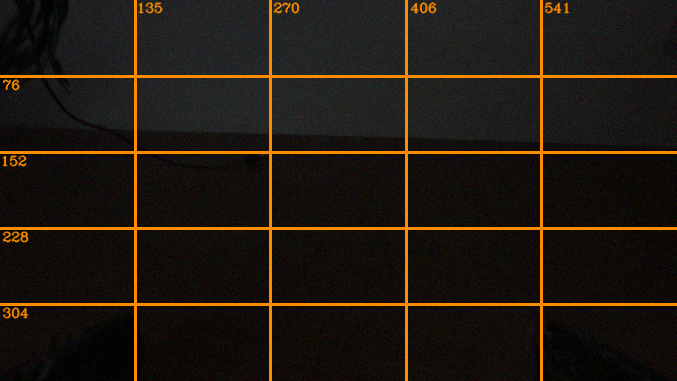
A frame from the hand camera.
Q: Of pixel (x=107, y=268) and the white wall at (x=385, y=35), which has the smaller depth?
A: pixel (x=107, y=268)
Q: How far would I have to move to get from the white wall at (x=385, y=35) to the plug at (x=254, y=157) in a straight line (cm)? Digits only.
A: 24.2
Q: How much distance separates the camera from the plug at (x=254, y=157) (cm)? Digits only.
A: 57.0
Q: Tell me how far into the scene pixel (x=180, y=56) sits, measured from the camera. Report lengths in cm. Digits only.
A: 60.3
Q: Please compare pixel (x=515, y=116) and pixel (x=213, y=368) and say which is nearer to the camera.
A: pixel (x=213, y=368)
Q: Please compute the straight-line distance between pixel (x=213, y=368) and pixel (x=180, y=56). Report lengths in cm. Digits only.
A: 47.2
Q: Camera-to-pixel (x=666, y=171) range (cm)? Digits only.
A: 51.0
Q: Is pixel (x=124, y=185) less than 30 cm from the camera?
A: No
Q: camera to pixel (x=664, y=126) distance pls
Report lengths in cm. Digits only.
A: 55.9
